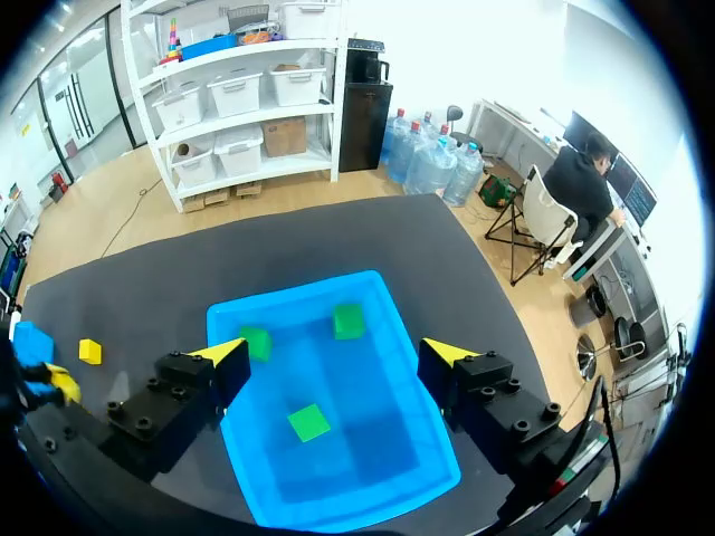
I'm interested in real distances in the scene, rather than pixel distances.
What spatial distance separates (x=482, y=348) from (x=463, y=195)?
1476mm

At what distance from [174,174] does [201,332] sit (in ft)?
5.004

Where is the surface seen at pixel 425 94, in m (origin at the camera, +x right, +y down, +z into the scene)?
(0.651, -1.325, 1.454)

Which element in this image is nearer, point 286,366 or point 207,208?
point 286,366

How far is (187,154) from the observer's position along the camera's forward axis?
108.2cm

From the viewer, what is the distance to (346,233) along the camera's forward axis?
352 mm

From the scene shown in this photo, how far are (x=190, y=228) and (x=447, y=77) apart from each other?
222.2 cm

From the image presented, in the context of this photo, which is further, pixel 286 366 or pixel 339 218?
pixel 339 218

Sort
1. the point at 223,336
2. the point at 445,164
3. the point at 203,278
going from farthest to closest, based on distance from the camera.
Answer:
1. the point at 445,164
2. the point at 203,278
3. the point at 223,336

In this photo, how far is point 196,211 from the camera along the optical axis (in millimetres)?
1356

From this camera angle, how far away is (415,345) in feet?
0.851

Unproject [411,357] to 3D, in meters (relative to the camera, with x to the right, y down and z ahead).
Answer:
(0.057, 0.081, 0.180)

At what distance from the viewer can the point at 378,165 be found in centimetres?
169.4

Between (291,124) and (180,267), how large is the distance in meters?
1.335

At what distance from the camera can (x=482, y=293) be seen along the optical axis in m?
0.306

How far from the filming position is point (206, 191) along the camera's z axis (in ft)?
4.261

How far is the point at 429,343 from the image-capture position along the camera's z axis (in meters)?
0.108

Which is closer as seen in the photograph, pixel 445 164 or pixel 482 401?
pixel 482 401

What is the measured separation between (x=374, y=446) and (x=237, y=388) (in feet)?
0.574

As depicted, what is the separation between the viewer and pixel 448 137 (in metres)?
1.360

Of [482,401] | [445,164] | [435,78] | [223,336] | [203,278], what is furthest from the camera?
[435,78]

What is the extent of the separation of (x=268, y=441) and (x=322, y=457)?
0.057 metres

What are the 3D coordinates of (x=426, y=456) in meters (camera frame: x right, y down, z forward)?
(0.080, 0.189, 0.159)
